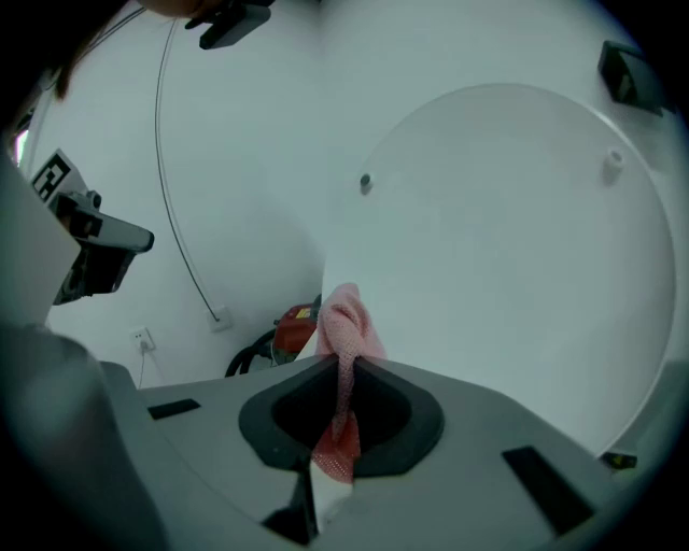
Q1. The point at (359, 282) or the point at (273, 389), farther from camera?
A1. Of the point at (359, 282) and the point at (273, 389), the camera is farther from the point at (359, 282).

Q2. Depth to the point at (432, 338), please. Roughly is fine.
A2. The range from the camera to the point at (432, 338) is 15 cm.

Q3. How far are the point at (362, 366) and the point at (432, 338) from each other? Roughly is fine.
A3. Straight-line distance, the point at (362, 366) to the point at (432, 338): 11 cm.

